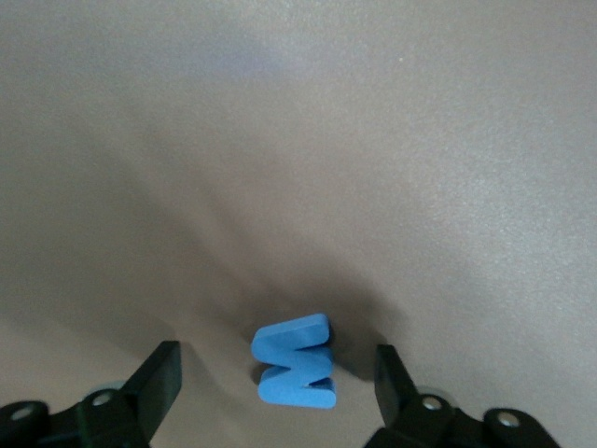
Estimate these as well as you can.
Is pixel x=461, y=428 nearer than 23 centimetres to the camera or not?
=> Yes.
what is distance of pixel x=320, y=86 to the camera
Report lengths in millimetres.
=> The camera is 126 millimetres from pixel x=320, y=86.
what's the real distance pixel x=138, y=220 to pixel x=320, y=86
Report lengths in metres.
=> My estimate is 0.085 metres.
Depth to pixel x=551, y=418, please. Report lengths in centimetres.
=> The depth is 15.0 centimetres.
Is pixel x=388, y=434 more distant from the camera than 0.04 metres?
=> Yes.
